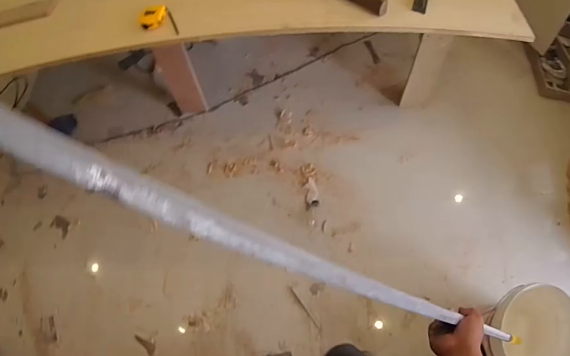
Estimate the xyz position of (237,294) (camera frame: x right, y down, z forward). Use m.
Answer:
(-0.174, 0.422, 1.398)

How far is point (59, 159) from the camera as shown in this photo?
0.610ft

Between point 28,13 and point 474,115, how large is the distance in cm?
182.8

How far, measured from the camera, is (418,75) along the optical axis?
4.953ft

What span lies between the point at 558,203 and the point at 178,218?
1.780 metres

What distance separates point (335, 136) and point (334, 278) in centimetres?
132.1

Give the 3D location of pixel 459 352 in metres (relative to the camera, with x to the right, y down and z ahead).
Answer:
(0.263, 0.261, 0.517)

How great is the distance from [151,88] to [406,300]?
1655mm

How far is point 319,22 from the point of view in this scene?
924 millimetres

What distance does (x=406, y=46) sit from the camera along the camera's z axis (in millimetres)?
1873

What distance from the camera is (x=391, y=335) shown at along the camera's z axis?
51.77 inches

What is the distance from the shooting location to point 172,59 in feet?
4.673

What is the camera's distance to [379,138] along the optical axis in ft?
5.333

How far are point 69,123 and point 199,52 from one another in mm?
726

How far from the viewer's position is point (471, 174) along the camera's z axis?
1540 millimetres

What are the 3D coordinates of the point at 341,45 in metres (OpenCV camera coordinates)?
(0.271, -0.648, 1.863)

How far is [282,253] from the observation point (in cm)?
30.5
